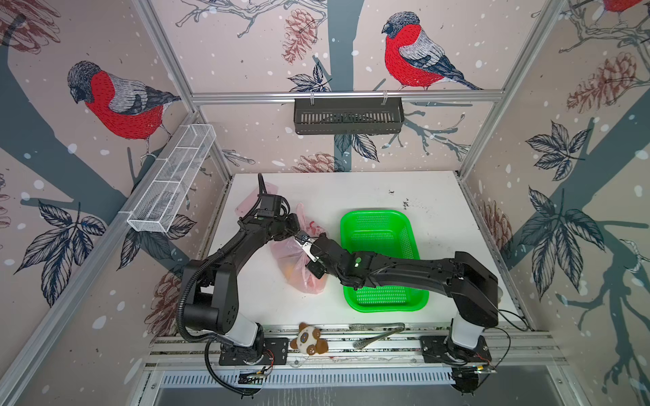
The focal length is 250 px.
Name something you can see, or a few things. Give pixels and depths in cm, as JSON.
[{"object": "orange fruit in bag", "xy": [288, 272], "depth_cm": 85.9}, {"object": "metal tongs on rail", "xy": [361, 326], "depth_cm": 80.4}, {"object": "panda plush toy", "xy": [308, 340], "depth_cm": 73.8}, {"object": "white wire mesh shelf", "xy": [156, 211], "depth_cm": 71.4}, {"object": "aluminium horizontal frame bar", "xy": [308, 95], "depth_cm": 94.0}]
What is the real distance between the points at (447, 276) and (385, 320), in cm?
42.3
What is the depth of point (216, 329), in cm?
44.4
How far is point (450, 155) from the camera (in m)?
1.22
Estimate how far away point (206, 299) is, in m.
0.46
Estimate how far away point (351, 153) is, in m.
1.22
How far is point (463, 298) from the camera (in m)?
0.44
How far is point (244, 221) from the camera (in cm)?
65.7
